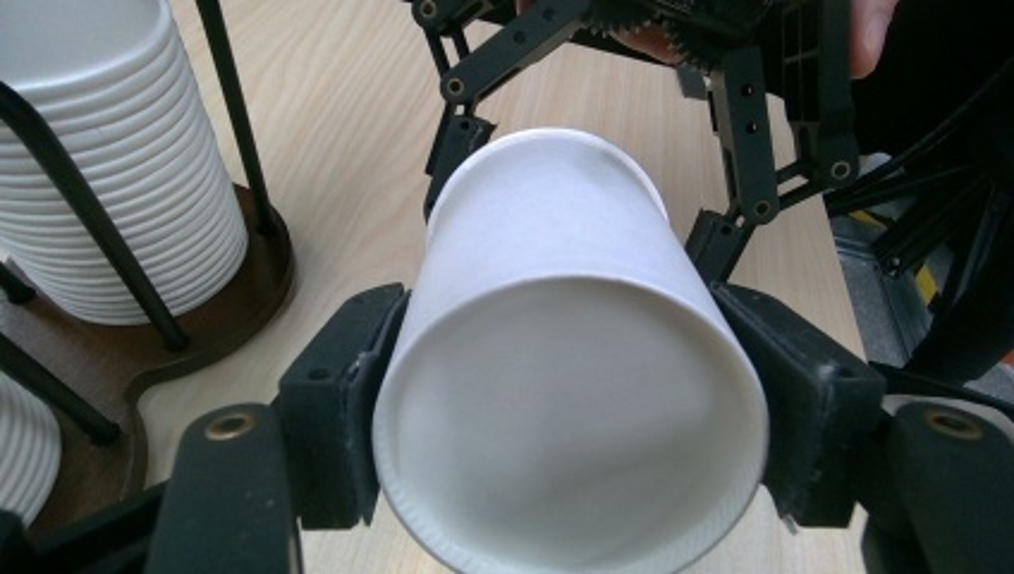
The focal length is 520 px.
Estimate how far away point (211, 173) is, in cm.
18.8
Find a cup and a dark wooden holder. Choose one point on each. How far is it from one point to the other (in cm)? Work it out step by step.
Cup: at (572, 412), depth ≈ 7.1 cm
Dark wooden holder: at (106, 362), depth ≈ 18.8 cm
Difference across the image ≈ 15.6 cm
Depth difference = 18.8 − 7.1 = 11.7 cm
Total distance = √(difference across the image² + depth difference²) = √(15.6² + 11.7²) = 19.5 cm
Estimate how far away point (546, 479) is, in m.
0.074
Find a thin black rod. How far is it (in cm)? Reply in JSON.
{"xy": [20, 113], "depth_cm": 11.4}
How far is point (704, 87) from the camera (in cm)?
39.5
